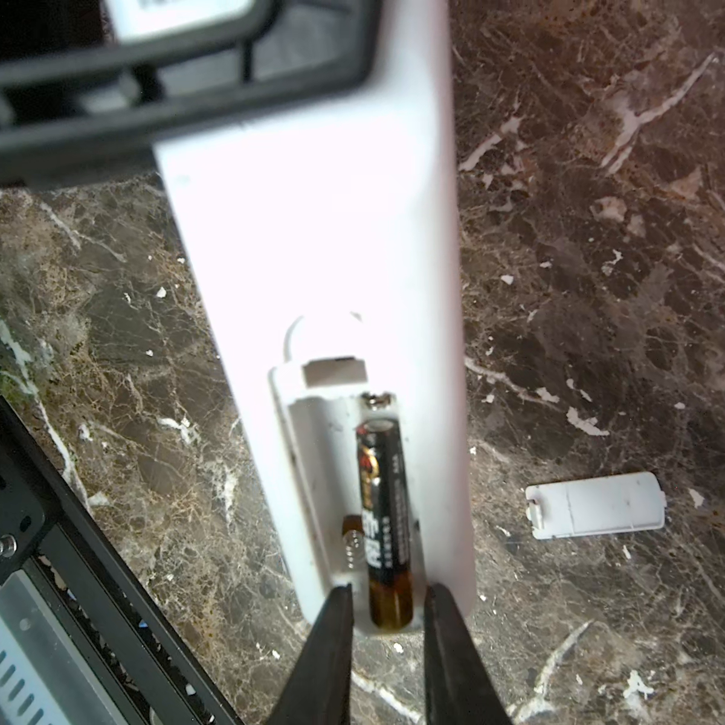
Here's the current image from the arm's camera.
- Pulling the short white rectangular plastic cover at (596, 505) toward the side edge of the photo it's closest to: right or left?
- right
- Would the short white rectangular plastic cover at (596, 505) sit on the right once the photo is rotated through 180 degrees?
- no
